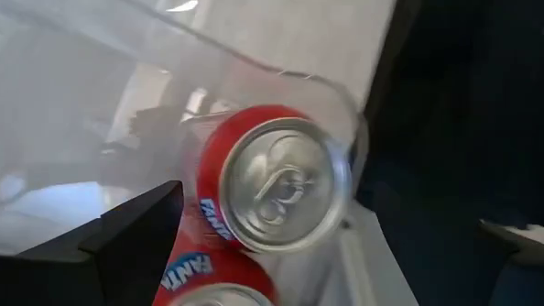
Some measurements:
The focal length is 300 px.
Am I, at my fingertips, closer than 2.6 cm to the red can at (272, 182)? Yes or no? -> yes
